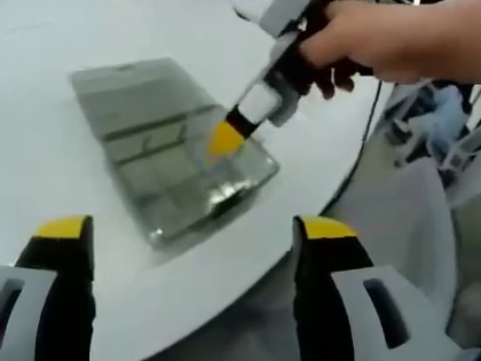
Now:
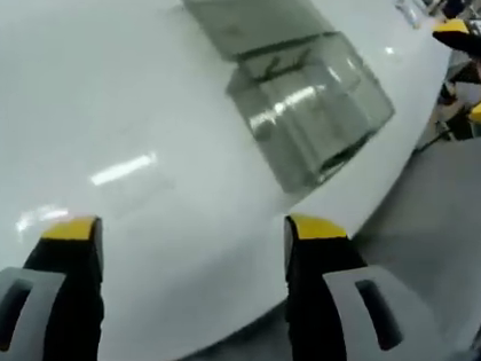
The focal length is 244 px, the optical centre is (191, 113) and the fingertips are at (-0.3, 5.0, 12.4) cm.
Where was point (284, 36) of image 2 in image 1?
[159, 116]
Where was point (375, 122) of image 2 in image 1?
[253, 181]
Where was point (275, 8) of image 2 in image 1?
[157, 91]
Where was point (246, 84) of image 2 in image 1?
[113, 163]
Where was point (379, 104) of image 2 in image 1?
[261, 164]
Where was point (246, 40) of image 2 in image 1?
[118, 124]
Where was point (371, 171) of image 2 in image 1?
[251, 230]
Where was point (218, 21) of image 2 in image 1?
[101, 108]
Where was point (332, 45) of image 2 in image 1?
[211, 117]
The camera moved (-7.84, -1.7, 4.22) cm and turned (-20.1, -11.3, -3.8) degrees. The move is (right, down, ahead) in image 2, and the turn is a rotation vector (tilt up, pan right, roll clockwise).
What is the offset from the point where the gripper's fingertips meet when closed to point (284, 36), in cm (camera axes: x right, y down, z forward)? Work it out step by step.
Same point in image 1: (159, 116)
Lens distortion: too large to triangulate
Depth ≈ 23.6 cm
Right of the camera ≈ 9.8 cm
Down from the camera ≈ -8.2 cm
Offset = (right, down, depth) - fingertips = (9.8, -8.2, 23.6) - (-0.3, 5.0, 12.4) = (10.1, -13.2, 11.2) cm
Between the fingers? no
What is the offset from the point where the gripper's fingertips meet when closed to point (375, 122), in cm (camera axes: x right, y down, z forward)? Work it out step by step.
Same point in image 1: (253, 181)
Lens distortion: too large to triangulate
Depth ≈ 21.9 cm
Right of the camera ≈ 20.7 cm
Down from the camera ≈ 0.9 cm
Offset = (right, down, depth) - fingertips = (20.7, 0.9, 21.9) - (-0.3, 5.0, 12.4) = (21.0, -4.1, 9.5) cm
Between the fingers? no
